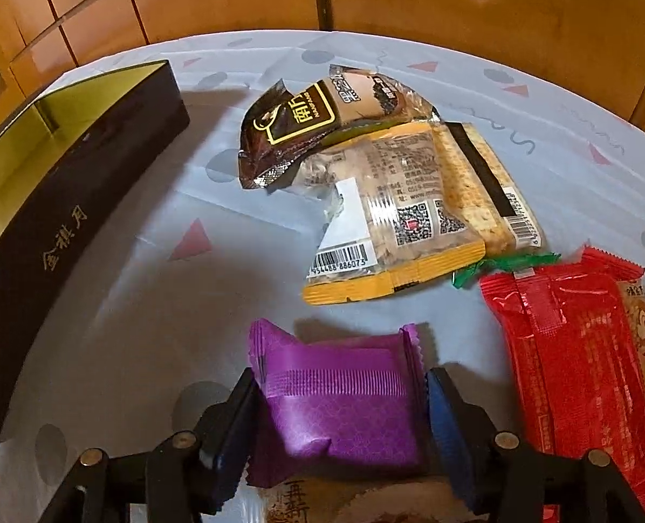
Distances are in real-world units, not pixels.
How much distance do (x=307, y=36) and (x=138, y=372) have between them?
360 mm

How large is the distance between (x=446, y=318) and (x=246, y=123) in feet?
0.490

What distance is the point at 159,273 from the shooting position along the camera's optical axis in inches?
6.08

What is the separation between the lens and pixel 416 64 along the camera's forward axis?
10.02 inches

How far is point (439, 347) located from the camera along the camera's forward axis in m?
0.122

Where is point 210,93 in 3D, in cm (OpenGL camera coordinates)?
(-9.8, 14.6, -25.1)

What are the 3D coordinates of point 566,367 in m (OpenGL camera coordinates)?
(0.088, -0.037, -0.092)

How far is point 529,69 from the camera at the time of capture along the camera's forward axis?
0.867 ft

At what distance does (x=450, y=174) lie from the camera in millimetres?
153

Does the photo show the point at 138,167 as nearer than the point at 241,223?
No

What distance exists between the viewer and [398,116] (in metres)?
0.174

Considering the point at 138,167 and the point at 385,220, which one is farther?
the point at 138,167

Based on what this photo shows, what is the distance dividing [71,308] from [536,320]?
22.9cm

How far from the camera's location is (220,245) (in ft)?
0.523

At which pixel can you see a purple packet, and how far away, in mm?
(341, 397), 91 mm

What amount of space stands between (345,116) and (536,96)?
196 mm

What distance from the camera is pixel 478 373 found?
0.114m

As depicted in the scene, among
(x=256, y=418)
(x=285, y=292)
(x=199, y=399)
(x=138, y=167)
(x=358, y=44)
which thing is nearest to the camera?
(x=256, y=418)
